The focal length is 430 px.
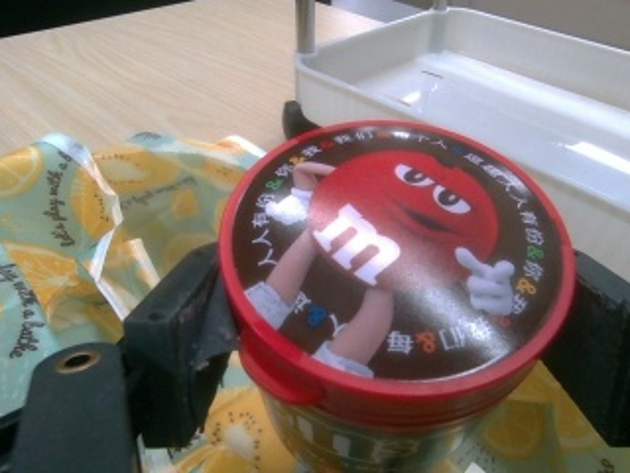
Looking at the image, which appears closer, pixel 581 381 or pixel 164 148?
pixel 581 381

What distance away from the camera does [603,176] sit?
264 millimetres

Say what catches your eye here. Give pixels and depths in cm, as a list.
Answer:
- jar (398,267): 7.2 cm

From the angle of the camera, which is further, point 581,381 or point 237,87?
point 237,87

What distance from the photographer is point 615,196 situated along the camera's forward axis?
251mm

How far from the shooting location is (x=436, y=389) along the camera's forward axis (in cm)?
6.0

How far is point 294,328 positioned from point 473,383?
2.8cm

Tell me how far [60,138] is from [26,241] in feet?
0.150

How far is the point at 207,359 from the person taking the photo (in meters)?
0.077

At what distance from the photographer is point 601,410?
0.072 metres

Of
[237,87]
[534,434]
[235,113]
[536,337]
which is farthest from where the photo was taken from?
[237,87]

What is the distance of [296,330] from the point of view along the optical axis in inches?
2.60

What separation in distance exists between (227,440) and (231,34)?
1.533 ft

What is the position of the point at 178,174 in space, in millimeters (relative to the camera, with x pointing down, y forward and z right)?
(-27, 192, -60)

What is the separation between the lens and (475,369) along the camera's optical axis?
6.2 cm

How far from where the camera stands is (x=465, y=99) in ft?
1.077

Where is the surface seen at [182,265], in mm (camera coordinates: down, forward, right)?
(5, 83, -25)

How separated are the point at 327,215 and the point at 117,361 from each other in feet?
0.135
